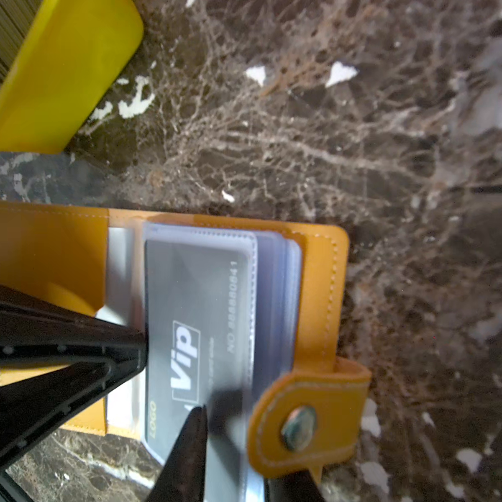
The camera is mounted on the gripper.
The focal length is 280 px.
[request] In this photo, is the yellow tray seen at (85, 35) on the right or the left side of the gripper?
[reply] Left.
[request] Assume the gripper stays where it is. Does the orange-yellow leather card holder seen at (44, 243) need to move right to align with it? Write 1 for yes and 0 for no.
[reply] 1
[request] In the image, to move the orange-yellow leather card holder seen at (44, 243) to the yellow tray seen at (85, 35), is the direction down or up?
[reply] Up.
